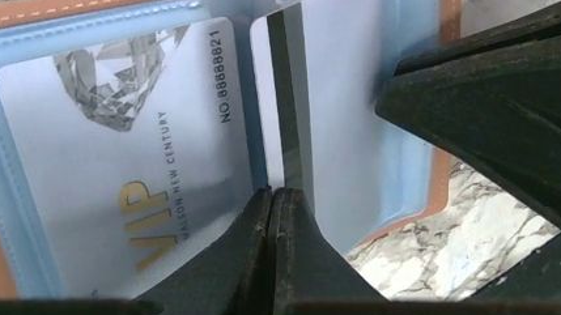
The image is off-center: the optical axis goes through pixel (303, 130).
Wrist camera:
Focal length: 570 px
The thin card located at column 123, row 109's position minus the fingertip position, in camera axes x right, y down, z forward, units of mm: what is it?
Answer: (-35, -23, -16)
